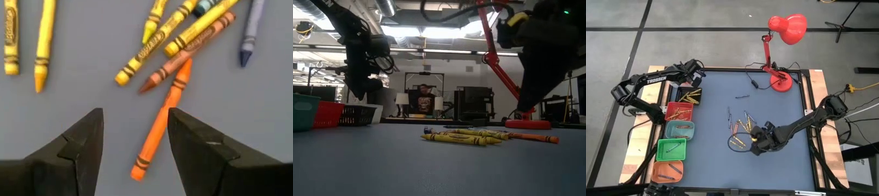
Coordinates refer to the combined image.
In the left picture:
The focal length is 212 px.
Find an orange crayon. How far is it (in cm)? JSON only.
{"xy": [161, 122], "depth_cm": 14.6}
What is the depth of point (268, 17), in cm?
16.2
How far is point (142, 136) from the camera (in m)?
0.152
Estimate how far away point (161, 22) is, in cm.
16.0
